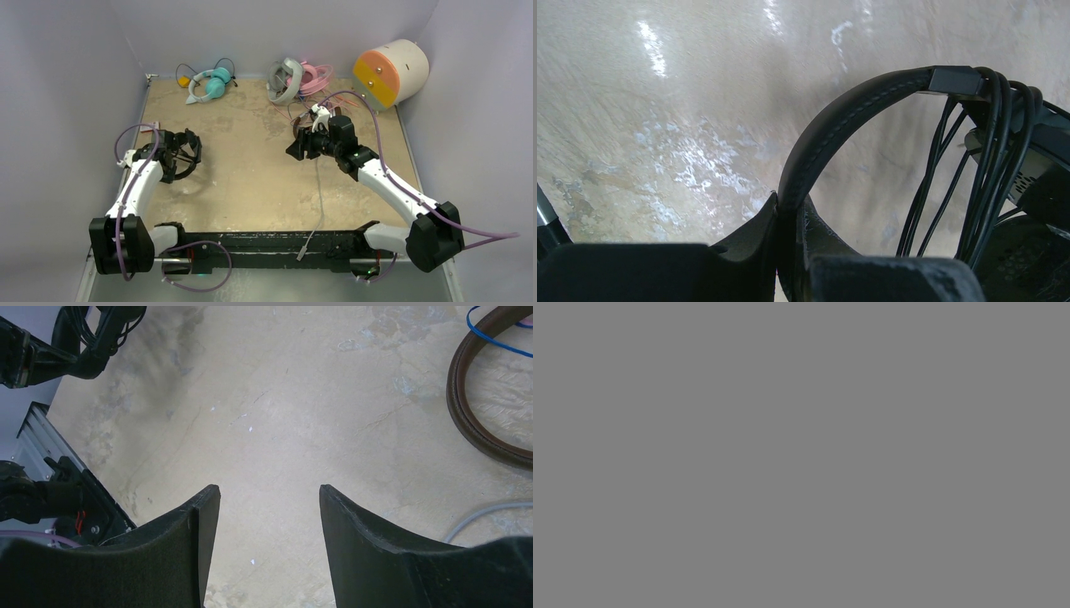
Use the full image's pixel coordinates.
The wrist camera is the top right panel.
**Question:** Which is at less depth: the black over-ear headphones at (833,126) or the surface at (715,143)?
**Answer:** the black over-ear headphones at (833,126)

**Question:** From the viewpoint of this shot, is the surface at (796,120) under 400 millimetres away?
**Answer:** yes

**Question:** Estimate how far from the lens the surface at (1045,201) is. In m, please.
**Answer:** 0.138 metres

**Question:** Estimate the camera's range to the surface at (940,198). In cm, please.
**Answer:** 25.2 centimetres

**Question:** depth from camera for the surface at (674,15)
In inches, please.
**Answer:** 6.7 inches

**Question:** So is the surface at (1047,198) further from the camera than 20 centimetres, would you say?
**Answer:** no

